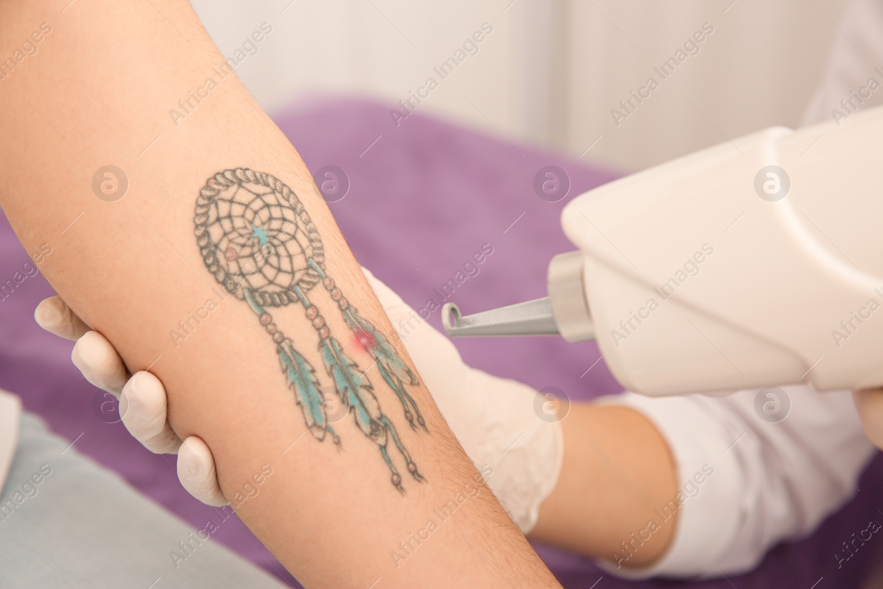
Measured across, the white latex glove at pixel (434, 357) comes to 9.5 cm.
